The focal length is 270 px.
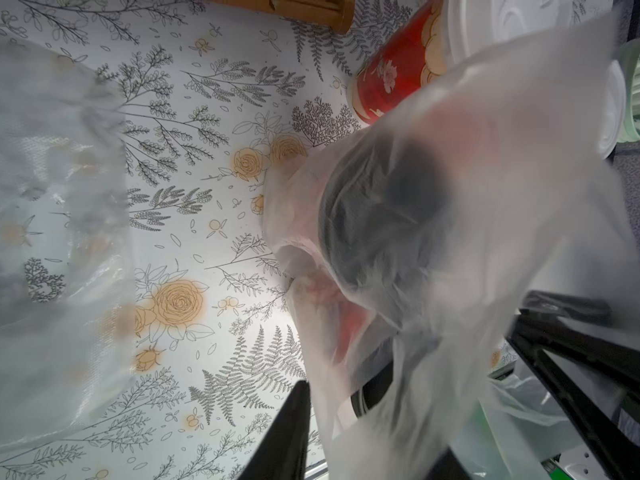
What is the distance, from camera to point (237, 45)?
0.835ft

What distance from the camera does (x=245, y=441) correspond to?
1.067 feet

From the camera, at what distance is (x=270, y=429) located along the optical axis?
74mm

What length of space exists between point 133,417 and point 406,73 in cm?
37.7

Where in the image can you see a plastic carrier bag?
(501, 167)

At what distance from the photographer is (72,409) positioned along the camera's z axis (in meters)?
0.260

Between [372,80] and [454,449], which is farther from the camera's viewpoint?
[372,80]

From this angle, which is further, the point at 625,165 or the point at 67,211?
the point at 625,165

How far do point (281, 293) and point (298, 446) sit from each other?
237mm

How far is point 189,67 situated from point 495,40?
0.237 metres

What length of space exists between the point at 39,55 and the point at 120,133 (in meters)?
0.061

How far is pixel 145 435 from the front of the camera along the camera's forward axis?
28.5cm

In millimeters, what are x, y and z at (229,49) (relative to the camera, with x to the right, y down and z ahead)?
(-80, -162, 253)

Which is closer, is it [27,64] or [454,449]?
[454,449]

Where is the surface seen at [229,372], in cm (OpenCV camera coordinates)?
(-9.6, 13.4, 30.5)

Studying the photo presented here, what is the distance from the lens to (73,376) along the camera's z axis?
0.255 m

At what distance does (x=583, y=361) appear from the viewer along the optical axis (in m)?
0.111

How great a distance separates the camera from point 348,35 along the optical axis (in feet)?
0.945
